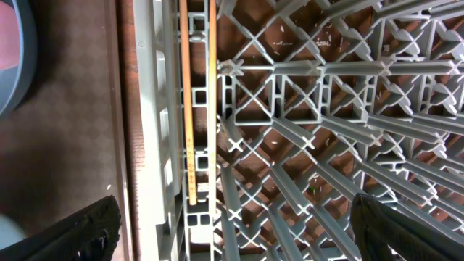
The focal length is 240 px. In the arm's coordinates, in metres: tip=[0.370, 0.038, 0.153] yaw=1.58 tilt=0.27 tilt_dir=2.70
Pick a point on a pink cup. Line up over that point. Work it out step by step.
Pink cup: pixel (11, 40)
Where the gripper would land: (213, 139)
Offset right in the image ≈ -0.176 m
Offset up in the image ≈ 0.089 m
Image right, in the arm's axes = (cos(yaw), sin(yaw)) = (cos(1.58), sin(1.58)) = (-0.009, 1.000)
Image up, in the arm's axes = (-sin(yaw), cos(yaw)) = (-1.000, -0.009)
Move = offset right * image right + offset up * image up = -0.176 * (-0.009, 1.000) + 0.089 * (-1.000, -0.009) = (-0.087, -0.177) m
Target = tip + move = (0.370, 0.038) + (-0.087, -0.177) = (0.283, -0.139) m
Length of the move = sqrt((-0.087)^2 + (-0.177)^2) = 0.197 m
Lined up already (within 0.02 m)? 0.197 >= 0.02, so no
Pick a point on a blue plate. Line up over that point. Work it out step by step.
Blue plate: pixel (15, 93)
Where the gripper would land: (213, 139)
Offset right in the image ≈ -0.154 m
Offset up in the image ≈ 0.044 m
Image right, in the arm's axes = (cos(yaw), sin(yaw)) = (cos(1.58), sin(1.58)) = (-0.009, 1.000)
Image up, in the arm's axes = (-sin(yaw), cos(yaw)) = (-1.000, -0.009)
Move = offset right * image right + offset up * image up = -0.154 * (-0.009, 1.000) + 0.044 * (-1.000, -0.009) = (-0.043, -0.154) m
Target = tip + move = (0.370, 0.038) + (-0.043, -0.154) = (0.327, -0.116) m
Length of the move = sqrt((-0.043)^2 + (-0.154)^2) = 0.160 m
Lined up already (within 0.02 m)? 0.160 >= 0.02, so no
